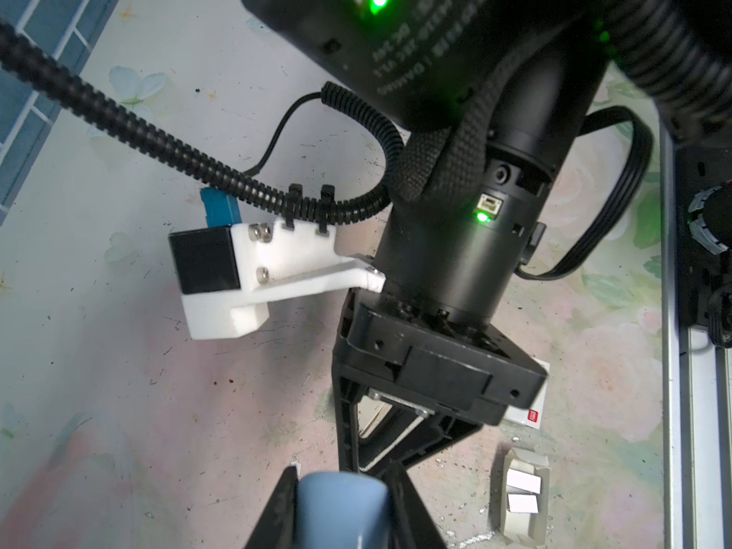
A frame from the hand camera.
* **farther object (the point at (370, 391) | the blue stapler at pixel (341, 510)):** the point at (370, 391)
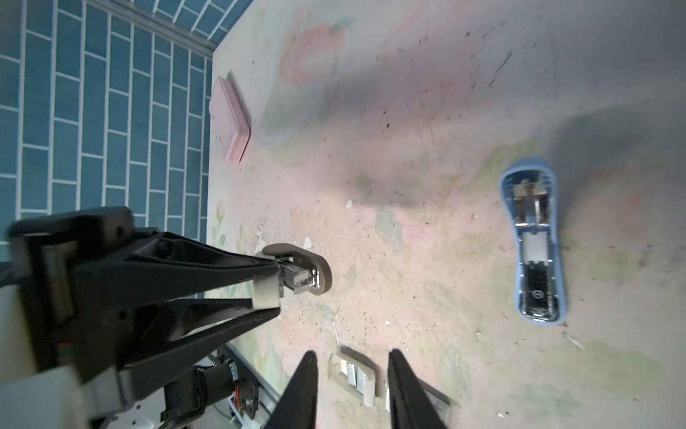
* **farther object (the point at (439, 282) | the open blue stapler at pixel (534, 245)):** the point at (439, 282)
